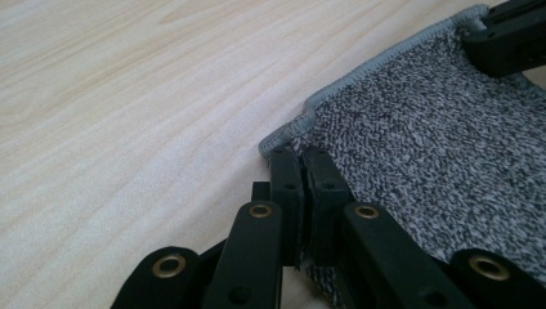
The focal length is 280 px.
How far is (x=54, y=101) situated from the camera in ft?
0.409

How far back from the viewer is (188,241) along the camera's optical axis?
4.19 inches

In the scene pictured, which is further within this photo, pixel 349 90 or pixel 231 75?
pixel 231 75

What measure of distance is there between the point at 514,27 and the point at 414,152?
5.5 centimetres

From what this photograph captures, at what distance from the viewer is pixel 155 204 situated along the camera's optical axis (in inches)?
4.36

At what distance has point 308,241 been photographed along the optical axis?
0.083m

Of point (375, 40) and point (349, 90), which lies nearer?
point (349, 90)

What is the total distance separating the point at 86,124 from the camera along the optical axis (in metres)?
0.121

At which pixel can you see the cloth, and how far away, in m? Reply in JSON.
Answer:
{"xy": [438, 148], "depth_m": 0.101}

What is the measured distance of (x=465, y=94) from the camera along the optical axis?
0.371ft

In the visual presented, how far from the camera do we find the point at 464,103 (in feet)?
0.364

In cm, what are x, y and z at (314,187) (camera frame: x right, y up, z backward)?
(1.2, -0.9, -7.7)

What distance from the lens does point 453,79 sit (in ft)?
0.380

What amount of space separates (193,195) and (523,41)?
13.3 cm

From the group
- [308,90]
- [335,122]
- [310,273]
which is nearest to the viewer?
[310,273]

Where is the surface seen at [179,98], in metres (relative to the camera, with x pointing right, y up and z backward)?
(-0.043, 0.026, -0.128)

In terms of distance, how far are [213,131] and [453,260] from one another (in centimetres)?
9.7

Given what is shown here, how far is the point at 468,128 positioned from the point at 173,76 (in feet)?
0.417
